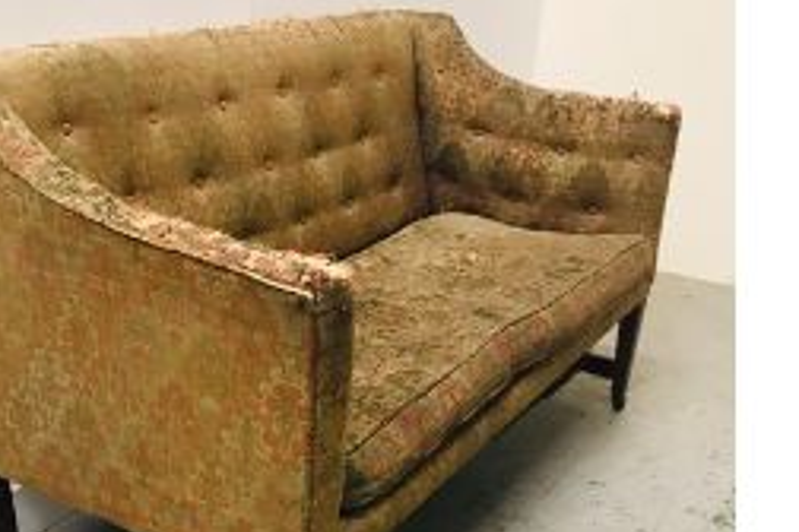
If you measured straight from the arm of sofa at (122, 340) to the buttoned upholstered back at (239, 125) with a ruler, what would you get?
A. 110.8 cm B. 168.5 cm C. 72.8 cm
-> C. 72.8 cm
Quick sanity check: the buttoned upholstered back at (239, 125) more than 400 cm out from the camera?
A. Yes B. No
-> B. No
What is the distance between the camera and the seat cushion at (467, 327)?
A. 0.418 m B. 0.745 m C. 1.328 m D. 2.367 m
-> D. 2.367 m
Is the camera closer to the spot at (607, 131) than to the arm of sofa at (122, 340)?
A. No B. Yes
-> A. No
